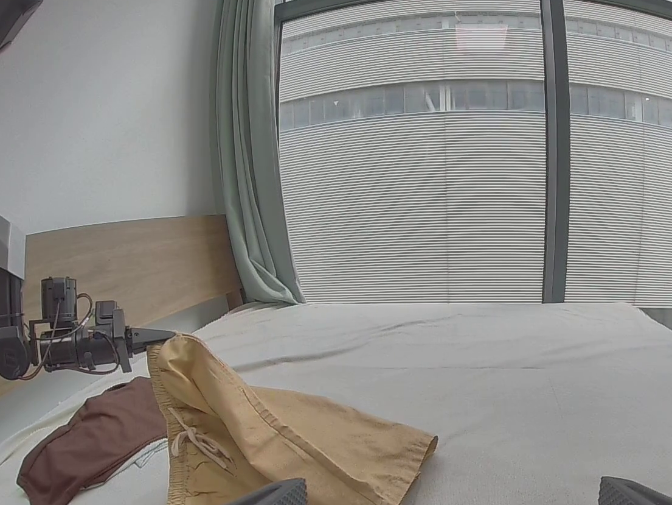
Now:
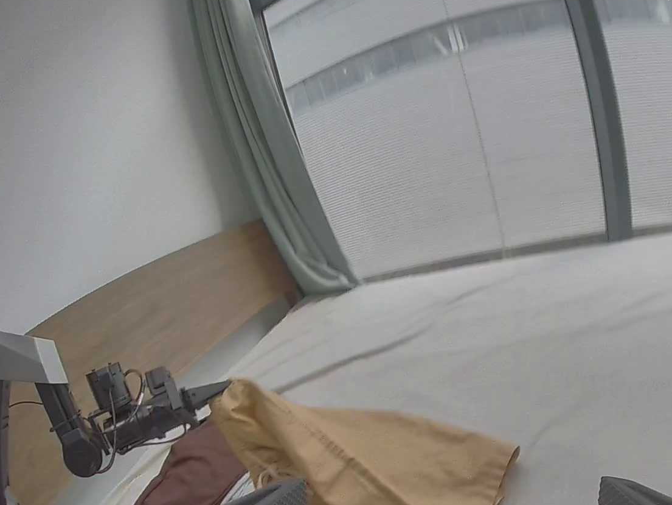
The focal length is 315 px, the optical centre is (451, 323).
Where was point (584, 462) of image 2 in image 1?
[487, 463]
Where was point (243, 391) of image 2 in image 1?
[185, 346]
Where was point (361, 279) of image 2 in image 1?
[305, 298]
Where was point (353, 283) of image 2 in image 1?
[296, 299]
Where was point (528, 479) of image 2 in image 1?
[434, 472]
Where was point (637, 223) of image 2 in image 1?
[572, 297]
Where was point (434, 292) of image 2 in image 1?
[373, 319]
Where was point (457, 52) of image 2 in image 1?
[443, 111]
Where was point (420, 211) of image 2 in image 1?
[375, 244]
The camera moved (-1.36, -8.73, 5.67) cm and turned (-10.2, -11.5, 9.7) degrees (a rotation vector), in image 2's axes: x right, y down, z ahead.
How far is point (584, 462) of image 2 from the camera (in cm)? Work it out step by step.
In image 1: (487, 463)
Lens distortion: too large to triangulate
Depth ~ 41.9 cm
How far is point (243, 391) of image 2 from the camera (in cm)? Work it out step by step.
In image 1: (185, 346)
Lens distortion: too large to triangulate
Depth ~ 42.0 cm
